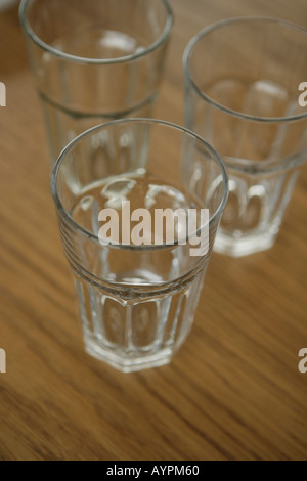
Operator: Actual length of the drinking glass @ 133,270, please.
Robot: 14.1 centimeters
Operator: Could a parallel gripper set to 6.1 centimeters close around the glass rim @ 122,122? Return a boolean.
Robot: false
Operator: Give me the width of the drinking glass @ 133,270, please.
Robot: 8.5 centimeters
Operator: what is distance of the drinking glass @ 133,270 to the camera
Robot: 63.8 centimeters
Operator: how far away is the glass base @ 127,359 from the camera in this shot
Robot: 62.4 centimeters
